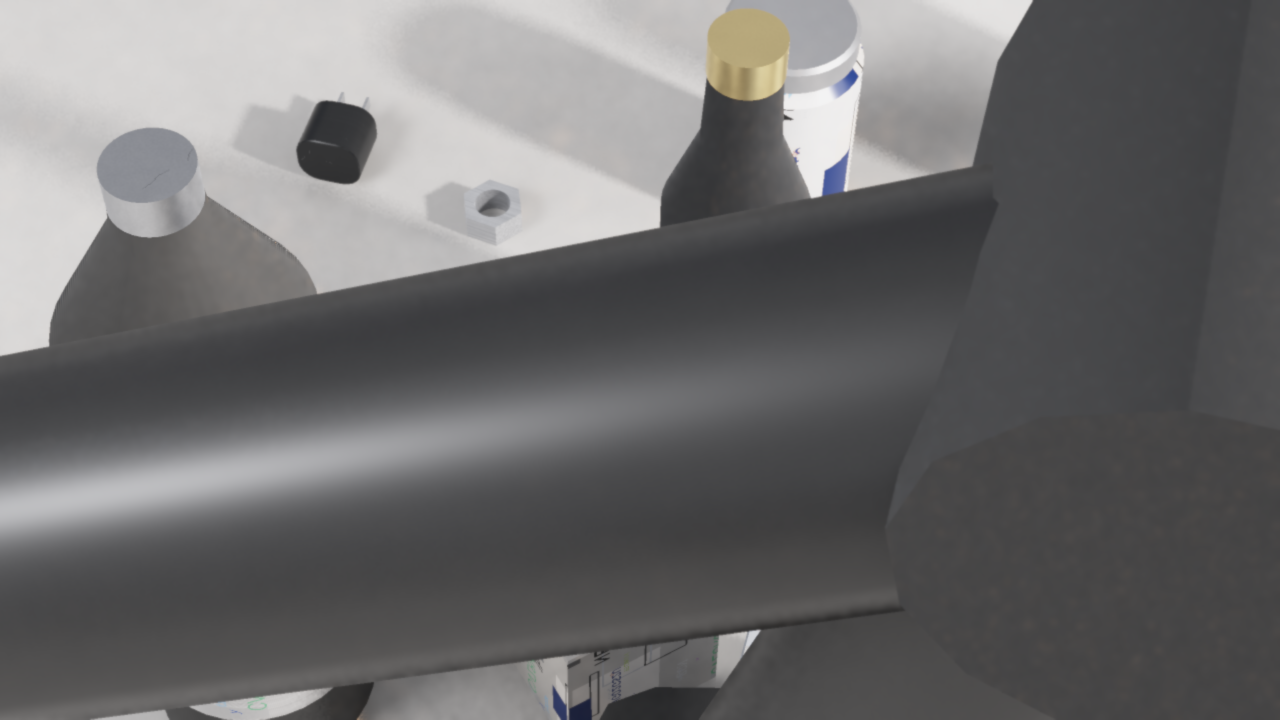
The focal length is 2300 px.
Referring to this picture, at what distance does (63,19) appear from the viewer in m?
1.154

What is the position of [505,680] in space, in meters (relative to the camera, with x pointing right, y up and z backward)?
(-0.055, -0.130, -0.937)

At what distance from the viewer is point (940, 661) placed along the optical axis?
0.480 m

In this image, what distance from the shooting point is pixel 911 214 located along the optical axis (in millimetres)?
425

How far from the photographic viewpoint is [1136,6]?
422 millimetres

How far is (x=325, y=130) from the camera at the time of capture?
1075mm

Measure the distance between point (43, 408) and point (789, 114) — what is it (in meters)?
0.570

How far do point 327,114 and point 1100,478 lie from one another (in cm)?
75.1

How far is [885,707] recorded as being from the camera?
50.4cm

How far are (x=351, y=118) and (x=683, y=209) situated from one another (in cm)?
25.0

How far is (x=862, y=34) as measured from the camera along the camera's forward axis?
115.6 cm

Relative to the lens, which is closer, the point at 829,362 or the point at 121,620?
the point at 829,362

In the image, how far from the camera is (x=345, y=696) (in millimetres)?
903

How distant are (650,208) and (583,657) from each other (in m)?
0.291

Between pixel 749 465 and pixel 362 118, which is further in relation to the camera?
pixel 362 118

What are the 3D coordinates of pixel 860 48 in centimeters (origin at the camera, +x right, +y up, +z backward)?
(9.8, 13.8, -102.1)

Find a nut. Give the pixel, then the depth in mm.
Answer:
[489, 200], 1080 mm
